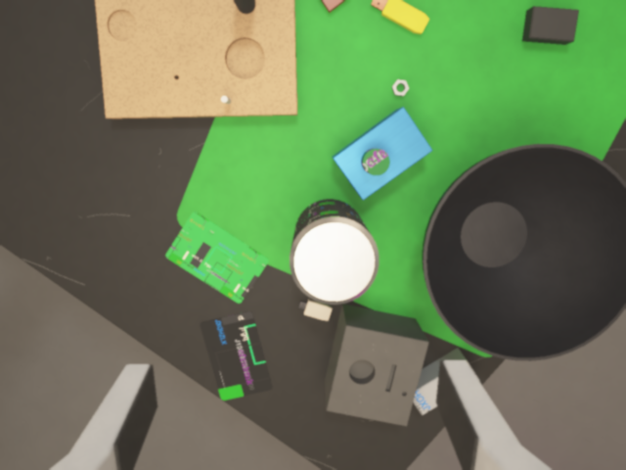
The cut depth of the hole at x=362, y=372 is 1.2 cm.
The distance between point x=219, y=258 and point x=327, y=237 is 16.4 cm.
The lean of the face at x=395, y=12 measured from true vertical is 89 degrees.
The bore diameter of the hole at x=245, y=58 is 3.5 cm.
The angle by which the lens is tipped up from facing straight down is 11 degrees.
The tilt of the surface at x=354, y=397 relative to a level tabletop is 0 degrees.
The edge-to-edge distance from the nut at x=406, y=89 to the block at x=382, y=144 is 1.2 cm.
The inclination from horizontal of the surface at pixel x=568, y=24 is 0 degrees.
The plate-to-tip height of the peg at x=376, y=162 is 1.9 cm.
